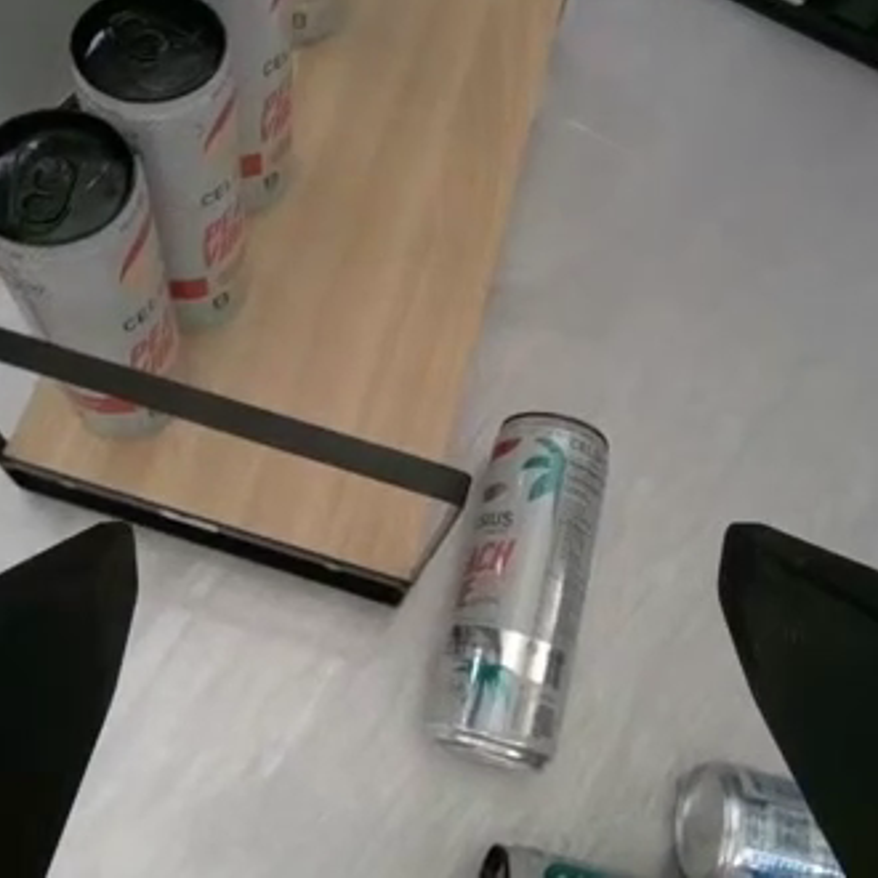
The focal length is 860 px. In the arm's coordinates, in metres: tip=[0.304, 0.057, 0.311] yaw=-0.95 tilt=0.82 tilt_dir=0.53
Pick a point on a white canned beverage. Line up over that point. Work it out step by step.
White canned beverage: pixel (54, 182)
Where the gripper would land: (308, 760)
Gap right in the image ≈ -0.093 m
Gap up in the image ≈ 0.157 m
Image right, in the arm's axes = (cos(yaw), sin(yaw)) = (cos(-0.95), sin(-0.95)) = (0.582, -0.813)
Image up, in the arm's axes = (-sin(yaw), cos(yaw)) = (0.813, 0.582)
Move = gap right × image right + gap up × image up = -0.093 × (0.582, -0.813) + 0.157 × (0.813, 0.582) = (0.074, 0.167) m
Goal = tip + move = (0.304, 0.057) + (0.074, 0.167) = (0.378, 0.224) m
Distance to move = √(0.074² + 0.167²) = 0.183 m
Lined up before moving (within 0.02 m)? 0.183 ≥ 0.02, so no
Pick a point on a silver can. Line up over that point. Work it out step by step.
Silver can: pixel (746, 834)
Where the gripper would land: (308, 760)
Gap right in the image ≈ 0.176 m
Gap up in the image ≈ -0.032 m
Image right, in the arm's axes = (cos(yaw), sin(yaw)) = (cos(-0.95), sin(-0.95)) = (0.582, -0.813)
Image up, in the arm's axes = (-sin(yaw), cos(yaw)) = (0.813, 0.582)
Move = gap right × image right + gap up × image up = 0.176 × (0.582, -0.813) + (-0.032) × (0.813, 0.582) = (0.076, -0.162) m
Goal = tip + move = (0.304, 0.057) + (0.076, -0.162) = (0.380, -0.105) m
Distance to move = √(0.076² + (-0.162)²) = 0.179 m
Lined up before moving (within 0.02 m)? 0.179 ≥ 0.02, so no
